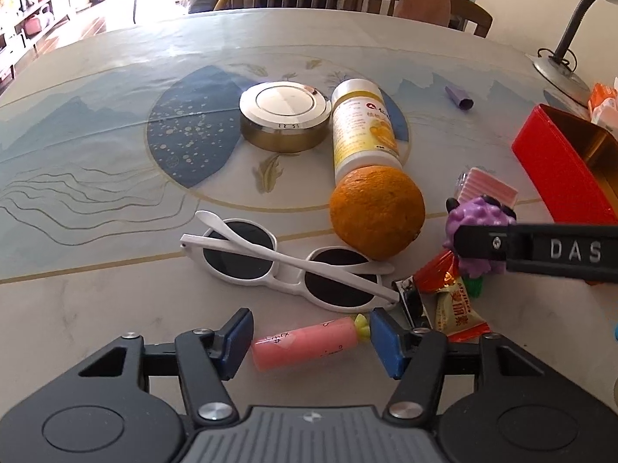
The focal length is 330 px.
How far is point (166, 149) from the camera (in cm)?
23.4
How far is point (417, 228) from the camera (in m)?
0.171
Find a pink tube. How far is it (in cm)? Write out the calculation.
Pixel: (294, 346)
Edge pixels: (252, 357), (356, 330)
Apparent size = sqrt((356 - 252)^2 + (357 - 330)^2) = 107 px
Physical size ≈ 5.2 cm
Depth = focal length * physical size / apparent size = 330 * 5.2 / 107 = 16.0 cm
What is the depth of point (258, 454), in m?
0.046
